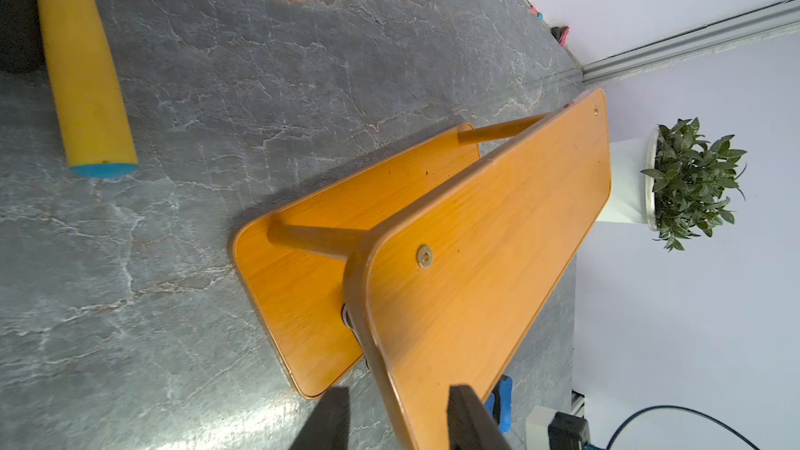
Prompt: Am I to the right of the yellow handle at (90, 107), meaning I should slide left? Format: JSON
Response: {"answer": true}

Prompt: Tool tip moves 5.5 centimetres along its heading. Still short of the yellow handle afterwards? Format: JSON
Response: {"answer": true}

